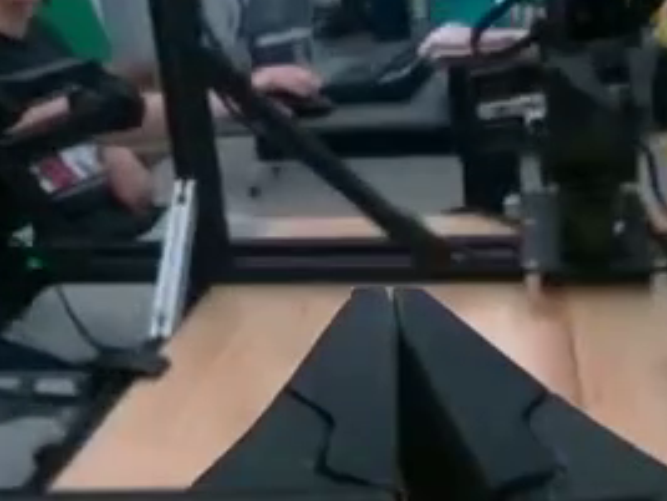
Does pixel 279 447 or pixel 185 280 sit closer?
pixel 279 447

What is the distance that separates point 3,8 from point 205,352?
3.228ft

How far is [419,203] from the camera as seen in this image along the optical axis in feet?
3.435

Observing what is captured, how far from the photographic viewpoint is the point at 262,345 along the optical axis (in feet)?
2.216

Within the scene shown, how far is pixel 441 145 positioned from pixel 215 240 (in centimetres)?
45.7

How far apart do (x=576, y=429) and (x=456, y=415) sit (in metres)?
0.011

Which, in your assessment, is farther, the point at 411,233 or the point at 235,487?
the point at 411,233

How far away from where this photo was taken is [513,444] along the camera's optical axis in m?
0.066

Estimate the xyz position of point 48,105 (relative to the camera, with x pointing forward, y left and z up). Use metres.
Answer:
(0.931, 0.333, 0.169)

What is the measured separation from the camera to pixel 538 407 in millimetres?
73

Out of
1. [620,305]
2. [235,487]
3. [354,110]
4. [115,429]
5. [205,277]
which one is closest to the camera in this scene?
[235,487]

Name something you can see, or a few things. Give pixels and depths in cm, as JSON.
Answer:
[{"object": "person", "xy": [11, 6], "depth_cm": 137.5}]

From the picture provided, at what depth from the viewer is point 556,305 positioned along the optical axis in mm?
686

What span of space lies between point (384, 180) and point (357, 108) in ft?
0.429

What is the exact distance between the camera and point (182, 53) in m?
0.713

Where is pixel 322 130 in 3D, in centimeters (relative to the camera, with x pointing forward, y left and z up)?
(112.0, 1.6, 16.7)

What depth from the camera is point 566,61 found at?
527 mm

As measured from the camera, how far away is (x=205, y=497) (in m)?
0.036
